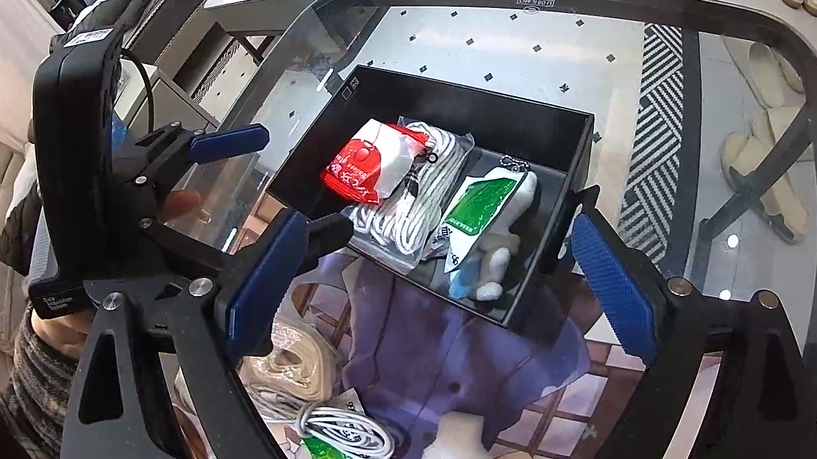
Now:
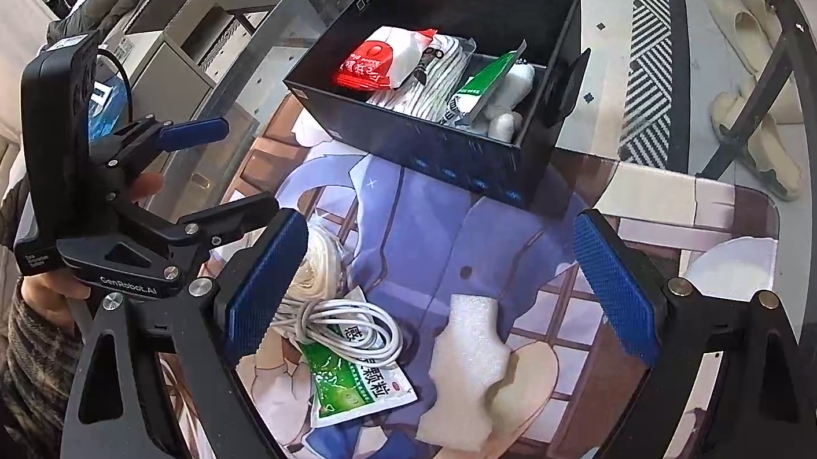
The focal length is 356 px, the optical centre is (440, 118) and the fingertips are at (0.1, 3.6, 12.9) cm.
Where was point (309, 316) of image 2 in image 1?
[307, 419]
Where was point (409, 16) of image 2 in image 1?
[402, 106]
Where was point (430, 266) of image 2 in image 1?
[422, 377]
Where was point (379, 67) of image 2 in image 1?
[366, 181]
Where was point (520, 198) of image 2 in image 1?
[511, 324]
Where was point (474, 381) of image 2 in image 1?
out of view
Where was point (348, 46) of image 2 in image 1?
[335, 142]
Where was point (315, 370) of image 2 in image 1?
[314, 454]
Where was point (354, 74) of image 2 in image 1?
[340, 181]
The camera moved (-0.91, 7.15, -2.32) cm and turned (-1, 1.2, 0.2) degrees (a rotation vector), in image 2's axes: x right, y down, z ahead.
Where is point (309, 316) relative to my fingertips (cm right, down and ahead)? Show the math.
Match in image 1: (307, 419)
Lens distortion: too large to triangulate
Depth ≈ 17.8 cm
Right of the camera ≈ -7.9 cm
Down from the camera ≈ 11.8 cm
Offset = (right, down, depth) − fingertips = (-7.9, 11.8, 17.8) − (0.1, 3.6, 12.9) = (-8.0, 8.2, 4.9) cm
Between the fingers? no
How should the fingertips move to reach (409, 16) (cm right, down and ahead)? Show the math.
Match in image 1: (402, 106)
Lens distortion: small
Corrected for the turn = (402, 106) rotated by (1, -1.2, -0.2) degrees = (394, 100)
Disparity in y = 100 − 16 = 84 px
Pixels from centre = 100 − 118 = -18 px
Depth = (focal length × move down − pixels from centre × move ahead) / disparity = (356 × 7.15 − (-18) × (-2.32)) / 84 = (2545.4 − 41.76) / 84 = 2503.64 / 84 = 29.8 cm
Right of the camera ≈ -2.7 cm
Down from the camera ≈ -8.8 cm
Offset = (right, down, depth) − fingertips = (-2.7, -8.8, 29.8) − (0.1, 3.6, 12.9) = (-2.8, -12.4, 16.9) cm
Between the fingers? no
